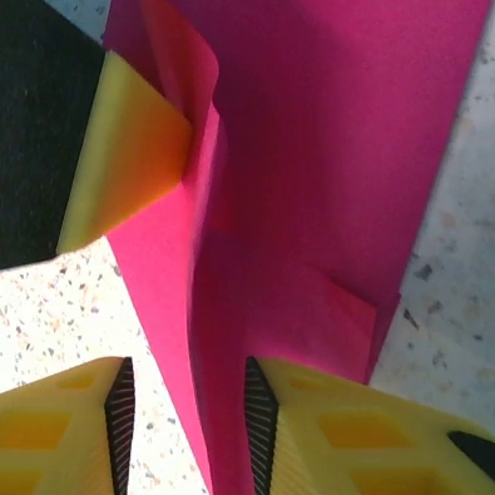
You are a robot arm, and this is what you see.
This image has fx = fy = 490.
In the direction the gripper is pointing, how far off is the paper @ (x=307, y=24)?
The remaining forward travel before the fingers are even with the paper is 4.6 centimeters.

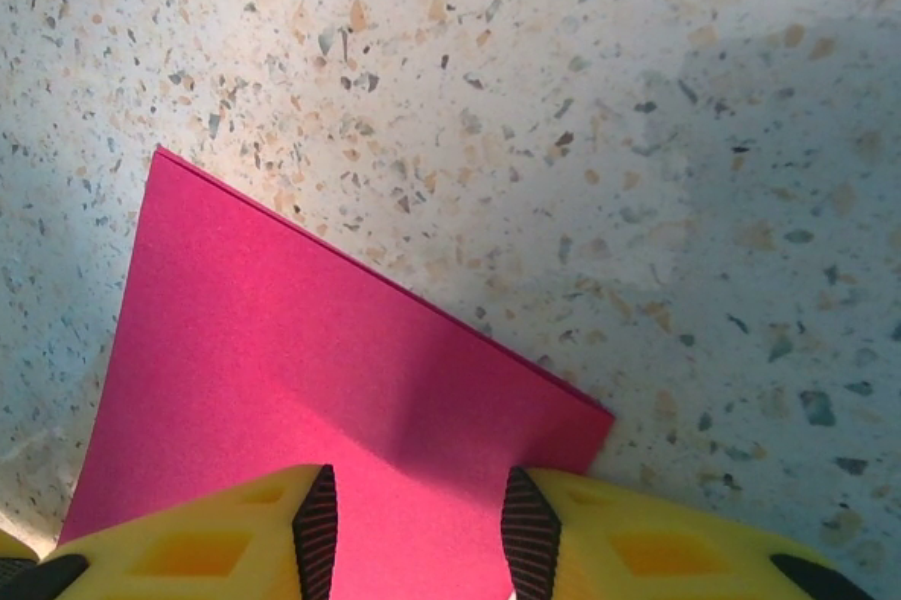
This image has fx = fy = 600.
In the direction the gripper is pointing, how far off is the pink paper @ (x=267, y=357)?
The remaining forward travel before the fingers are even with the pink paper is 2.4 centimeters.

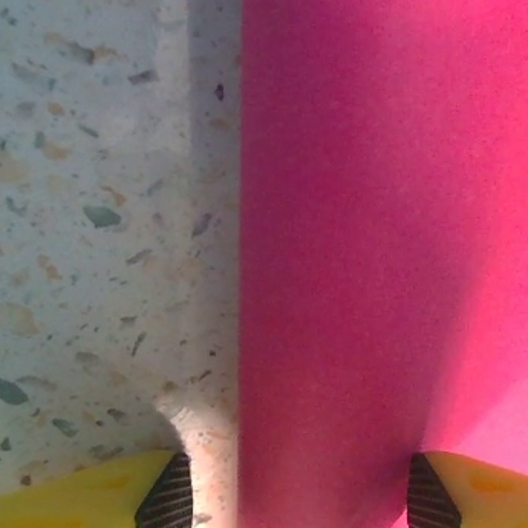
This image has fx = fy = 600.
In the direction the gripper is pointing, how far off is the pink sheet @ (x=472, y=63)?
The remaining forward travel before the fingers are even with the pink sheet is 1.6 centimeters.

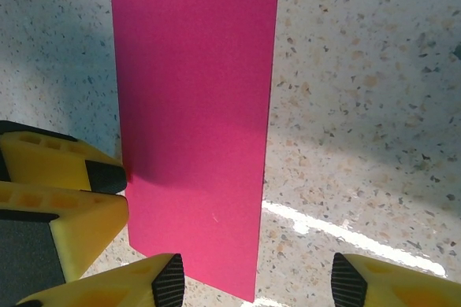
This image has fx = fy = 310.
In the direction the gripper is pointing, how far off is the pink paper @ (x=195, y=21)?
The remaining forward travel before the fingers are even with the pink paper is 8.3 centimeters.

